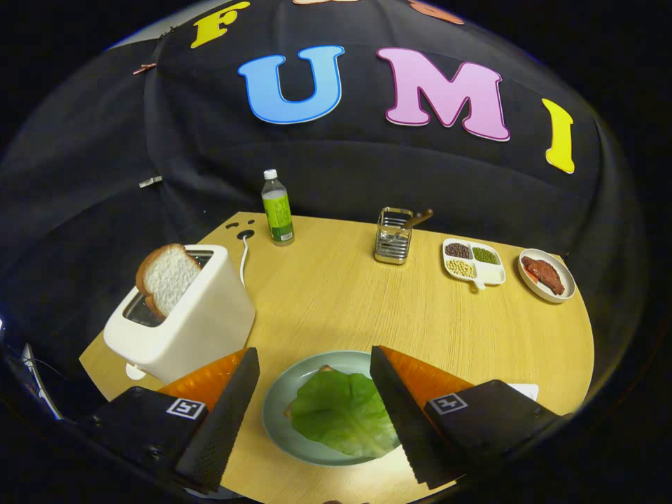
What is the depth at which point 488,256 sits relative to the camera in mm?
492

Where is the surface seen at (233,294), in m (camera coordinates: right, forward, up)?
(-0.143, 0.294, -0.068)

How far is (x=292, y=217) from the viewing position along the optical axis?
0.748 meters

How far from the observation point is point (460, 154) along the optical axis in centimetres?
51.9

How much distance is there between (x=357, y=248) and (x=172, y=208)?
30.70 inches

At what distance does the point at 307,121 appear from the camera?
558 millimetres

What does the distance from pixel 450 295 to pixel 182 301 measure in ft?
1.482

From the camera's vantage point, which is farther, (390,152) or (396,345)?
(390,152)

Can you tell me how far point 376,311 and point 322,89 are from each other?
2.138 feet

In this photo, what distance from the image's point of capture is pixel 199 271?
0.827 feet

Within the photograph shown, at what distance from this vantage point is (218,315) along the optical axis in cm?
24.9

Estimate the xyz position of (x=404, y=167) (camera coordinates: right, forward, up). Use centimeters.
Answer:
(19.8, 59.1, 27.3)

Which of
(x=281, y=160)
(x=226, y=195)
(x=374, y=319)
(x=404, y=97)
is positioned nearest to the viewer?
(x=374, y=319)

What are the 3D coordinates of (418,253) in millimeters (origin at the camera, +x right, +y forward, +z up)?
(205, 547, -2)

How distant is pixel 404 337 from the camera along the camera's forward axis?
1.129 feet

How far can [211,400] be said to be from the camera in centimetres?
6.7

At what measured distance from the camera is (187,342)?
0.183 metres

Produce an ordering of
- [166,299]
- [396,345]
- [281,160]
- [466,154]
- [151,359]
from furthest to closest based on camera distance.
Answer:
1. [281,160]
2. [466,154]
3. [396,345]
4. [166,299]
5. [151,359]

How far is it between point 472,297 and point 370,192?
1.444 feet

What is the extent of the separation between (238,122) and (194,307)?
690 mm

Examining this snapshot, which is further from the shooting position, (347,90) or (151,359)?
(347,90)

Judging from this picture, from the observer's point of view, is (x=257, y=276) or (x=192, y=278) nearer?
(x=192, y=278)

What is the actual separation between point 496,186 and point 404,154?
1.000 ft
